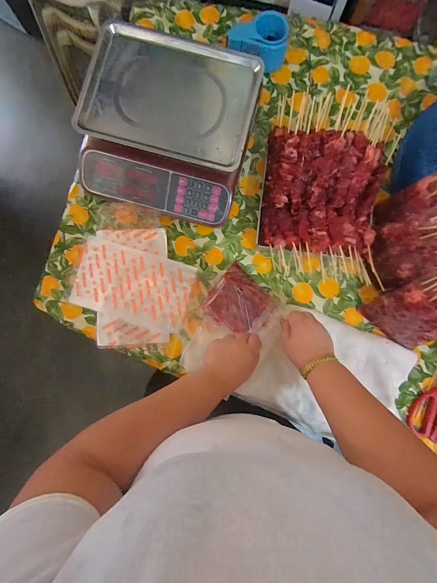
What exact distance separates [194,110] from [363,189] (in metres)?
0.379

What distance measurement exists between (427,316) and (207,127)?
54.8cm

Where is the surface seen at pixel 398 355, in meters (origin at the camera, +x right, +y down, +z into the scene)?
(0.381, 0.136, 0.566)

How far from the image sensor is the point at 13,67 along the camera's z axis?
1.350 meters

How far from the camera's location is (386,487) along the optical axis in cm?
20.1

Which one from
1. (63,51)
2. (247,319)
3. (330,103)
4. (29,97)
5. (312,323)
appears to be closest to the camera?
(312,323)

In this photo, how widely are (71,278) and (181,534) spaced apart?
21.56 inches

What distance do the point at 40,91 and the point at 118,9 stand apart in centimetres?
93.8

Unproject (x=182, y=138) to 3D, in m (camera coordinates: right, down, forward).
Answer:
(-0.073, -0.307, 0.534)

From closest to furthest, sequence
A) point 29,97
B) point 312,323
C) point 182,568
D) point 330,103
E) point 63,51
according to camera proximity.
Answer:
1. point 182,568
2. point 312,323
3. point 330,103
4. point 63,51
5. point 29,97

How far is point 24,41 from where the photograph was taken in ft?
4.443

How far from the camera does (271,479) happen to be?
0.205 meters

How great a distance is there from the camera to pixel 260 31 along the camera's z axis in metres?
0.584

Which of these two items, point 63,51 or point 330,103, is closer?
point 330,103

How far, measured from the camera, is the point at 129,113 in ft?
1.726

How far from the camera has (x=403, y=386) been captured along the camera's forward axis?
1.885 feet

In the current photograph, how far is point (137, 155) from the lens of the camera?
0.539 m

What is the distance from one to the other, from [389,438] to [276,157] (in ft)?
1.694

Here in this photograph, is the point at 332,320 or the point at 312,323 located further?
the point at 332,320

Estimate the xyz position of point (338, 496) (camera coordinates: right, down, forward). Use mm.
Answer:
(85, 146, 190)

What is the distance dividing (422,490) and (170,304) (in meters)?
0.478

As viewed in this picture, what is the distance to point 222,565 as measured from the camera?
15.2cm

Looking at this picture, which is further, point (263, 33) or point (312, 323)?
point (263, 33)
